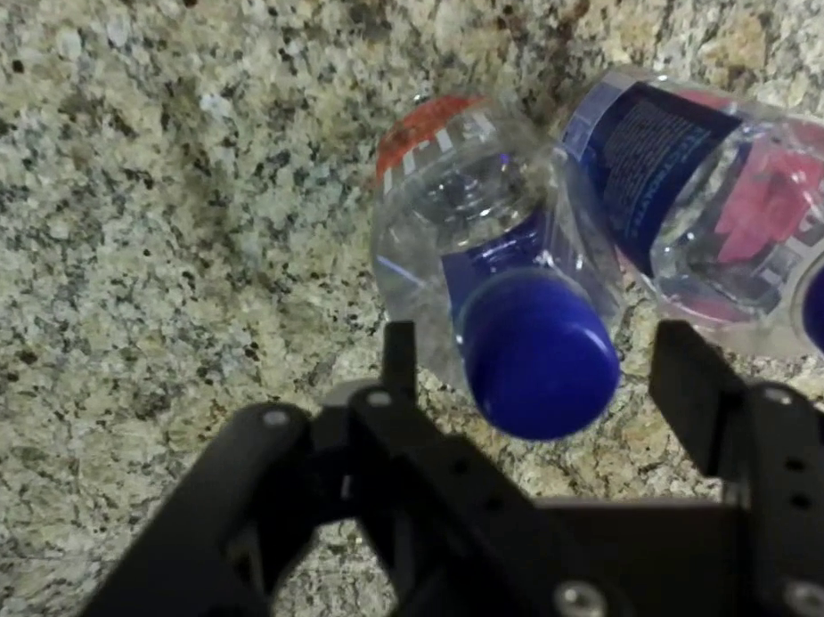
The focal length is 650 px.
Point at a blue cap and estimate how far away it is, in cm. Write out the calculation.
Pixel: (539, 355)
Opposite edges: (506, 276), (568, 433)
Size in pixels = √((568 - 506)² + (433 - 276)²) = 169 px
Actual size ≈ 3.5 cm
Distance = focal length · actual size / size in pixels = 650 · 3.5 / 169 = 13.5 cm
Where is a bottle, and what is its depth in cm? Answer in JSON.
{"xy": [487, 272], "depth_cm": 15.5}
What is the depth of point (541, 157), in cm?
18.0
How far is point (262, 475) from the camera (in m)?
0.102
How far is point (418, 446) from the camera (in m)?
0.103
